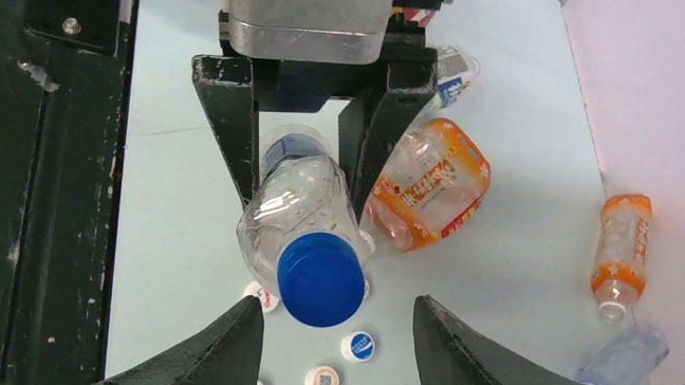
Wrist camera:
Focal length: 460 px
the blue cap @ (317, 270) separation from fingertips	0.5 inches
